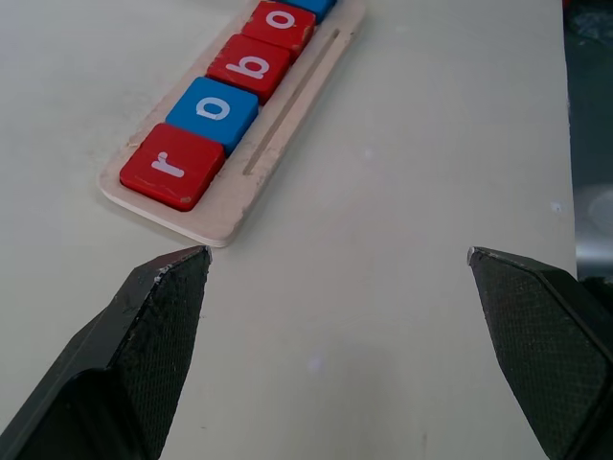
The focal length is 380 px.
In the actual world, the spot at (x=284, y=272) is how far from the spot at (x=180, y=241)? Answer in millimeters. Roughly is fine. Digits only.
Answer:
42
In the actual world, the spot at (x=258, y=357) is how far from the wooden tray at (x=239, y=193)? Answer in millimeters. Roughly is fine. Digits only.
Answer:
64
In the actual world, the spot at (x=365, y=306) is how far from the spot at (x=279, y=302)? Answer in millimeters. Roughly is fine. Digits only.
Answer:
32
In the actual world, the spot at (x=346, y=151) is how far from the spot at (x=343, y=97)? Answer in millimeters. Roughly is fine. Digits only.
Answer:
34
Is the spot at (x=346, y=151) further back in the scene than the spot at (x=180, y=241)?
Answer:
Yes
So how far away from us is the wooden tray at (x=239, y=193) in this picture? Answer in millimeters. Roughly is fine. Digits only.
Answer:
152
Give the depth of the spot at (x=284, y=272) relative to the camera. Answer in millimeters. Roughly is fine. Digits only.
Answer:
145
